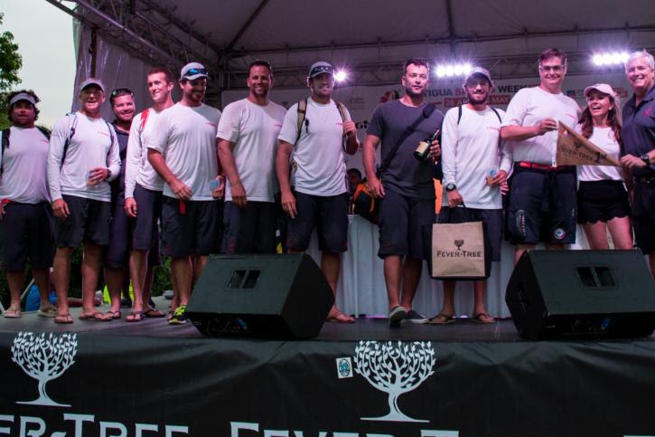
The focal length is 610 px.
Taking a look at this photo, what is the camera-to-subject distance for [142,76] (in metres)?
9.16

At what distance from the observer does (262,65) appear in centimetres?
378

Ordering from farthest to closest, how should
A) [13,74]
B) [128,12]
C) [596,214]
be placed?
1. [13,74]
2. [128,12]
3. [596,214]

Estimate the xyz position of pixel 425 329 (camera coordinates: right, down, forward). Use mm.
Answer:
(505, 575, 3131)

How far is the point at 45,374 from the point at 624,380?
2.54 metres

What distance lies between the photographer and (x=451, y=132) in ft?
11.8

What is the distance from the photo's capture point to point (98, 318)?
3.78 metres

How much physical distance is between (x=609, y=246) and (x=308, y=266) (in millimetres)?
2321

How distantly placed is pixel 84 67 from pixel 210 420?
653cm

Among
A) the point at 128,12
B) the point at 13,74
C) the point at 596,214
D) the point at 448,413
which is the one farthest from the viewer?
the point at 13,74

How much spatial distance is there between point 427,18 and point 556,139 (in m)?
6.80

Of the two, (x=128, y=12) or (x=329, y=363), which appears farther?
(x=128, y=12)

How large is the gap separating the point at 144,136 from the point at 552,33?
8014 millimetres

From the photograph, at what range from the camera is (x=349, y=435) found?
2.51 meters

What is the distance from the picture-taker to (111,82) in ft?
27.7

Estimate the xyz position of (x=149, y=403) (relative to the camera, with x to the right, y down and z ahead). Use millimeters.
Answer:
(-802, 835, 2732)

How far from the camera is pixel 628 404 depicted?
7.82 ft

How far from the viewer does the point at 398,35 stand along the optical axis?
1020 cm

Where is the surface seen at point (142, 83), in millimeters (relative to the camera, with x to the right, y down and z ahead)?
(-2785, -2024, 9184)

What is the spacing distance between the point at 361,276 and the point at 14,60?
23.5 metres

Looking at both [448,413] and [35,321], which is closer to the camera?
[448,413]

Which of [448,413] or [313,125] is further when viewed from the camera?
[313,125]

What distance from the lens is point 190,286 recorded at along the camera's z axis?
3.81m
